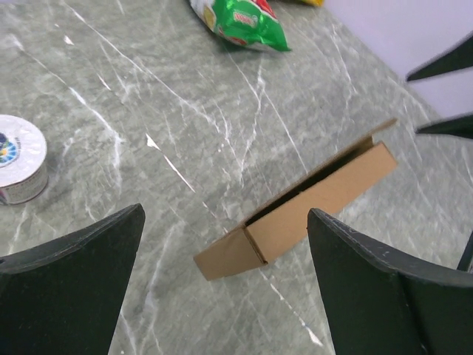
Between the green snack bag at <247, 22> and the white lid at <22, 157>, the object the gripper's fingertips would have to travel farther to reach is the green snack bag.
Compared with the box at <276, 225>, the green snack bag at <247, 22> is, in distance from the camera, farther.
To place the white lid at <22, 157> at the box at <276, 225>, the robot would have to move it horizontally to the right in the image.
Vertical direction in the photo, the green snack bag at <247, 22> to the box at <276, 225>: down.
